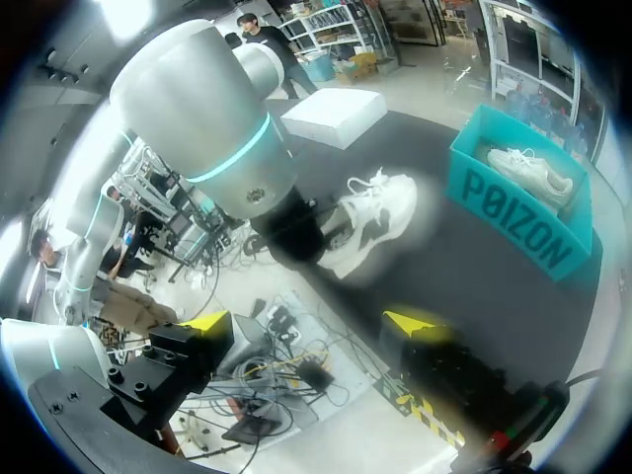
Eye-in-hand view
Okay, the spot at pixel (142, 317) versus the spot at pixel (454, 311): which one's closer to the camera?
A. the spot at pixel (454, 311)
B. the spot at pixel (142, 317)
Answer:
A
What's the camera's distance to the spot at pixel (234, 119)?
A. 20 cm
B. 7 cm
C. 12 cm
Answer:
C
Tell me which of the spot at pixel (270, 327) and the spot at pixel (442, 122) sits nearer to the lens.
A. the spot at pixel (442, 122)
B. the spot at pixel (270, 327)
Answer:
B
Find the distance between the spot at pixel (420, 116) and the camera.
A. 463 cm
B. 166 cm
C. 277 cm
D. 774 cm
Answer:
B
